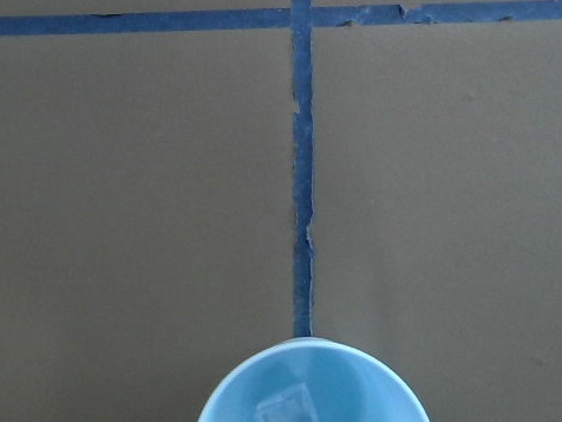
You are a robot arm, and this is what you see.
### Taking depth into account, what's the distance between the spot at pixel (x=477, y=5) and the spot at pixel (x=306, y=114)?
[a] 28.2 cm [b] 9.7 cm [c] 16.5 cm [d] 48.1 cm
b

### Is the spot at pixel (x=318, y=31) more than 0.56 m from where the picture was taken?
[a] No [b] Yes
a

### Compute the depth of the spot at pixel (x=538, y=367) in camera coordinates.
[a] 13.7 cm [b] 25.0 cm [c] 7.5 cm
b

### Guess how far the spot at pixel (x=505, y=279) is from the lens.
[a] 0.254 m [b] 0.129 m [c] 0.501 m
a

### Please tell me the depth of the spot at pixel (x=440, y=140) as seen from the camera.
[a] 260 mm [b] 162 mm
a

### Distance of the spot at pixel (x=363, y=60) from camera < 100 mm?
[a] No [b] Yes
a

